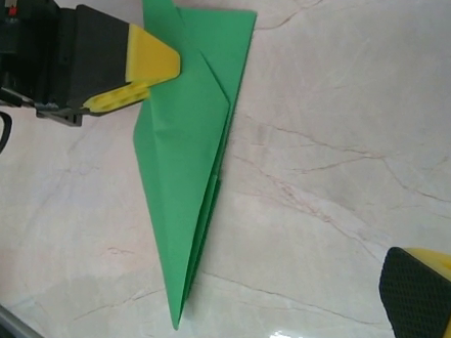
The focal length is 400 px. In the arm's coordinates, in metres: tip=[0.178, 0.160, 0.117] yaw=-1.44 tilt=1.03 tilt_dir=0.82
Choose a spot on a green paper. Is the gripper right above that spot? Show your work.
Green paper: pixel (185, 118)
Spot straight below the gripper: (379, 249)
Error right in the image ≈ -0.096 m
Error up in the image ≈ 0.072 m
Image right, in the arm's axes = (cos(yaw), sin(yaw)) = (cos(-1.44), sin(-1.44)) = (0.130, -0.991)
Image up, in the arm's axes = (-sin(yaw), cos(yaw)) = (0.991, 0.130)
Move = error right · image right + error up · image up = -0.096 · (0.130, -0.991) + 0.072 · (0.991, 0.130) = (0.059, 0.104) m
Goal = tip + move = (0.178, 0.160) + (0.059, 0.104) = (0.237, 0.264) m
Distance to move = √(0.059² + 0.104²) = 0.120 m
Lined up (within 0.02 m)? 0.120 ≥ 0.02, so no
